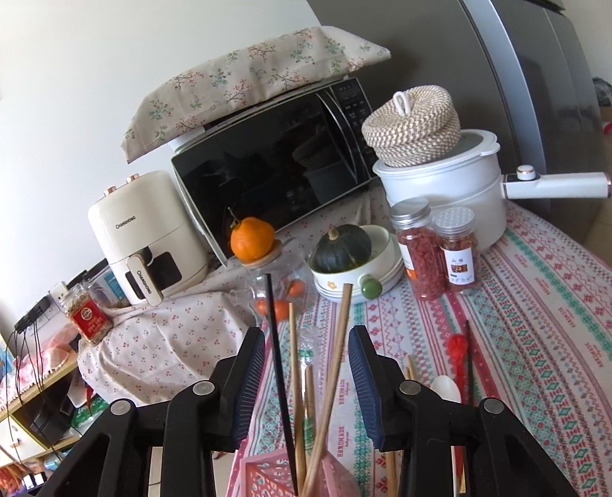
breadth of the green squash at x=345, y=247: 0.104 meters
